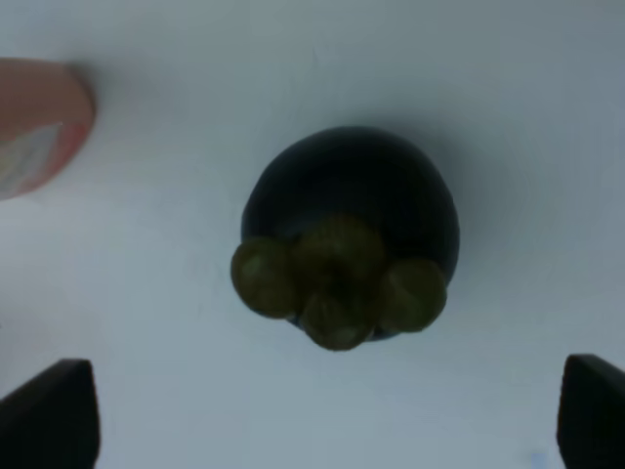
Give the distance from the end effector fingertips to the mangosteen seen at (348, 235). -> 4.2 centimeters
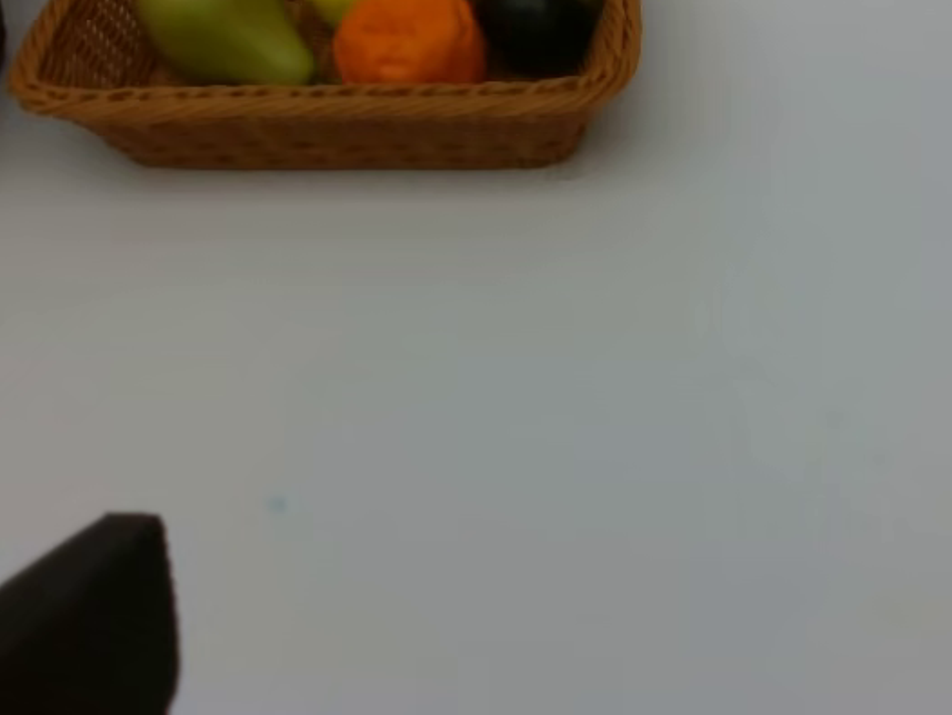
Give the distance from the end effector fingertips to the tan basket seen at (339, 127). -> 42.1 centimeters
